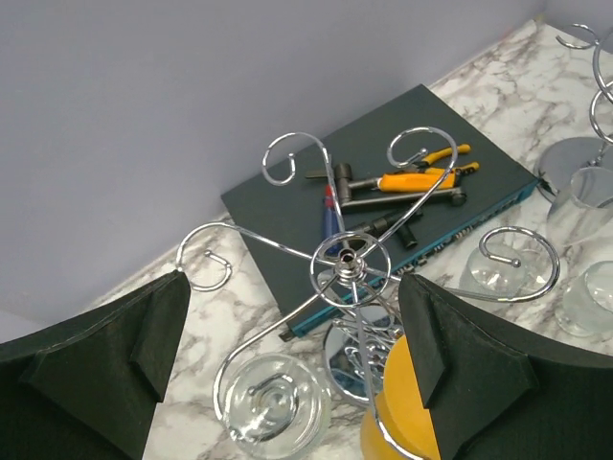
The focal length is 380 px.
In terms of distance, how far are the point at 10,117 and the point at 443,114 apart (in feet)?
2.098

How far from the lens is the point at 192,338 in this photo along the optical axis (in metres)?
0.605

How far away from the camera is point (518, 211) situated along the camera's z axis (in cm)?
60.5

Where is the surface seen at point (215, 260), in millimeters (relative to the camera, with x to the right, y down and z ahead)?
(-168, 45, 667)

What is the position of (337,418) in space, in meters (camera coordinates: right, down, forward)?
(0.038, 0.249, 0.507)

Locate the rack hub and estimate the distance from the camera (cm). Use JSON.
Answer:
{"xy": [351, 259], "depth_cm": 25.1}

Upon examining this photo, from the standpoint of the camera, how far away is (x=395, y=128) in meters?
0.678

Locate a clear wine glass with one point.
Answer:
(274, 404)

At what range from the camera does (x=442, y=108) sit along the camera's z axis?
680mm

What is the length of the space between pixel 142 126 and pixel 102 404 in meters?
0.504

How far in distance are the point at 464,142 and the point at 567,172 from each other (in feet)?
0.549

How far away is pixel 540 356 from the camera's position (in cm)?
6.7

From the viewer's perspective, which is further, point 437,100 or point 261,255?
point 437,100

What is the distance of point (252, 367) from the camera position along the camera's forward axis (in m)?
0.229

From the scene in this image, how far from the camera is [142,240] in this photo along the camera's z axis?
65.6 centimetres

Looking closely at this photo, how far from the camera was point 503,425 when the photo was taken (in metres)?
0.074

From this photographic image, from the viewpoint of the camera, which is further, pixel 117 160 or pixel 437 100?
pixel 437 100

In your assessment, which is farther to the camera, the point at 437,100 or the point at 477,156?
the point at 437,100

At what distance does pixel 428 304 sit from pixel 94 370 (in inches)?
3.68
